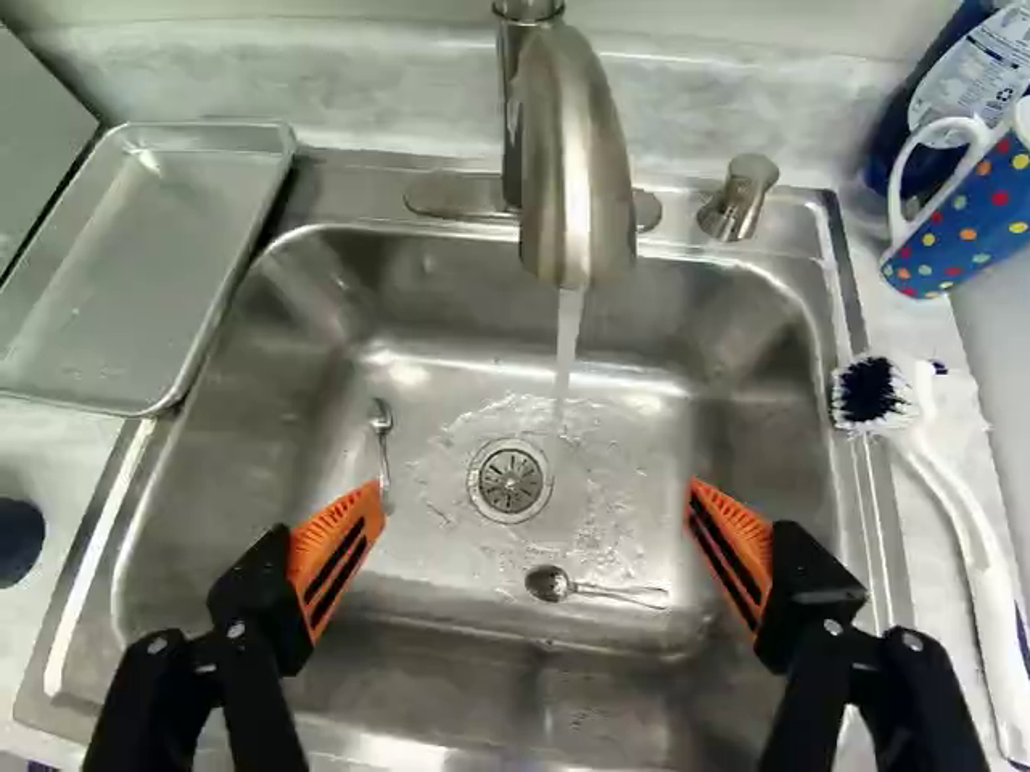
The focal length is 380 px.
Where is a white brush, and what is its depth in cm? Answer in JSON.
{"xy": [964, 533], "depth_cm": 27.0}
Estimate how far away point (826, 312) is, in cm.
34.8
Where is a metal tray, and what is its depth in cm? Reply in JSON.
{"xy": [137, 267], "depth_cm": 37.3}
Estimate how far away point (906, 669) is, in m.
0.091
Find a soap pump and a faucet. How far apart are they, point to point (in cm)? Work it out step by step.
Soap pump: at (741, 198), depth: about 33.9 cm
Faucet: at (575, 160), depth: about 14.8 cm
Gap across the image: about 19.1 cm
Depth gap = 33.9 - 14.8 = 19.1 cm
Distance = sqrt(gap across the image^2 + depth gap^2) = sqrt(19.1^2 + 19.1^2) = 27.0 cm
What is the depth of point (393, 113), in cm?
39.9
